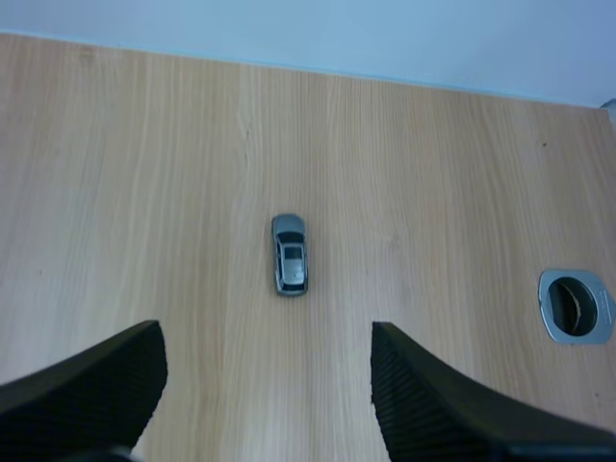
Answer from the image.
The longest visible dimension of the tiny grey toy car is 66 millimeters.
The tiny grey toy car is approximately 24 millimeters in width.
